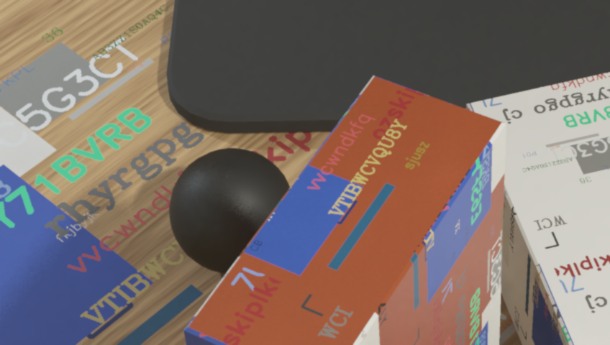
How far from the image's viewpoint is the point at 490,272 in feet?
1.580

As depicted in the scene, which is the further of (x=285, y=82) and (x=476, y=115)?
(x=285, y=82)

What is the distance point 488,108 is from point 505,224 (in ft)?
0.134

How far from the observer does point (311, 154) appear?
0.661 meters

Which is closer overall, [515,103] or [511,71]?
[515,103]

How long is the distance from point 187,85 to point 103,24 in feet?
0.192

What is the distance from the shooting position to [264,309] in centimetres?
41.3

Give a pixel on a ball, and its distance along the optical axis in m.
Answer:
(224,204), 0.596 m

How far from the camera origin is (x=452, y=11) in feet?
2.268

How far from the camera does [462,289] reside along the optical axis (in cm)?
46.4

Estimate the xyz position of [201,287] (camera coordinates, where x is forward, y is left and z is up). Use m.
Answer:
(0.623, 0.036, -0.039)

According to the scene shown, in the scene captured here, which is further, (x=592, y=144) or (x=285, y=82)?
(x=285, y=82)

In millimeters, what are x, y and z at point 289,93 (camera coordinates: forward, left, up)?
(668, 6, 29)

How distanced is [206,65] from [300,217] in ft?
0.845

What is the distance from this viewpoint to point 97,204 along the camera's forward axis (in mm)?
651

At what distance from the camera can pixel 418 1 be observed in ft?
2.284

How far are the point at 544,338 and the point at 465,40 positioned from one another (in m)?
0.156

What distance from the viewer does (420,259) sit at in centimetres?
42.4
